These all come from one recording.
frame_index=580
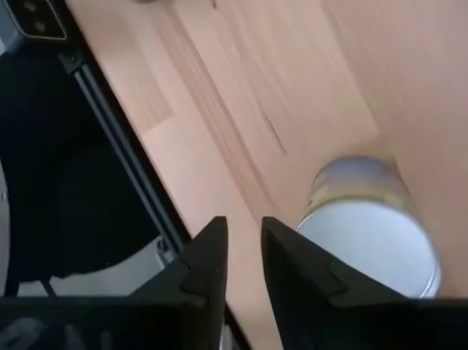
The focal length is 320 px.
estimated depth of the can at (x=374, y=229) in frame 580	14.2 centimeters
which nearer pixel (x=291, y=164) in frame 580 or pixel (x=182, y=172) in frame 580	Pixel (x=291, y=164) in frame 580
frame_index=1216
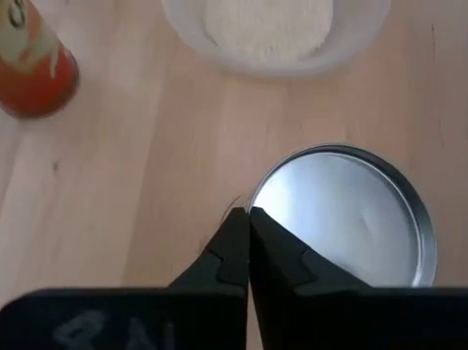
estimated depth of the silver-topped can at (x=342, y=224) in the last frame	14.1 centimeters
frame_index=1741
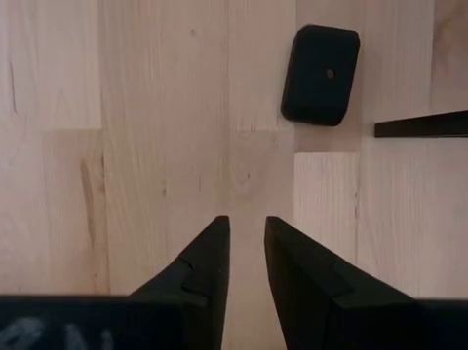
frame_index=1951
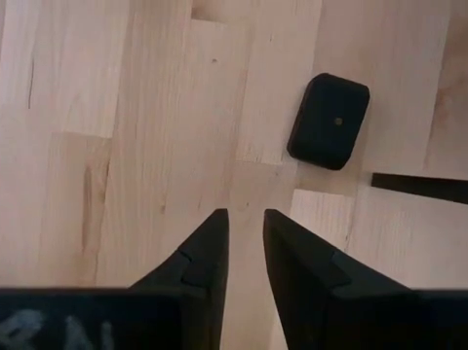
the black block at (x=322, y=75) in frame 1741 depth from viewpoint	20.4 centimeters
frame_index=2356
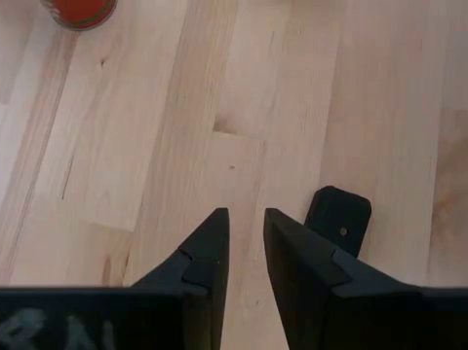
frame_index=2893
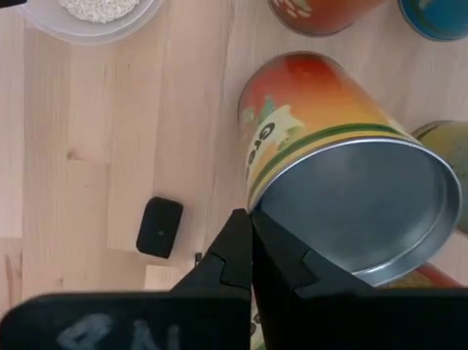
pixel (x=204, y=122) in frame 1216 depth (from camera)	23.4 centimeters
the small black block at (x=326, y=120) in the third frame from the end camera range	21.6 centimeters
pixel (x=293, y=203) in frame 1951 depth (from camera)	24.2 centimeters
